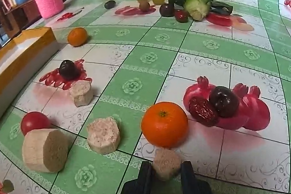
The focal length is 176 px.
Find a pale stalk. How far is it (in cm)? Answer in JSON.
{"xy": [197, 0], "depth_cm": 24.3}
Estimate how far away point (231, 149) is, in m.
0.135
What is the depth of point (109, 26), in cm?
26.6
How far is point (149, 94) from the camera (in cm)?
17.1
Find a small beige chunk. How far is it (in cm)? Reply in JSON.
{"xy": [166, 163], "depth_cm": 11.9}
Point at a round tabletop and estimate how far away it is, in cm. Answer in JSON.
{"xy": [223, 159], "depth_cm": 13.1}
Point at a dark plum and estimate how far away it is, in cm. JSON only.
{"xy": [69, 69], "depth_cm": 17.8}
